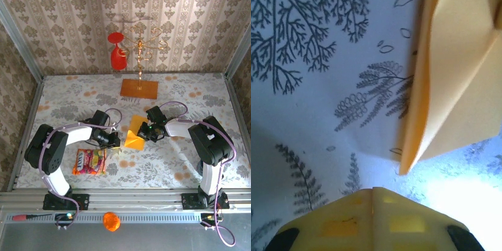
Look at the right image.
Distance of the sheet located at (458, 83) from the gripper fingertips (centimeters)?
6.5

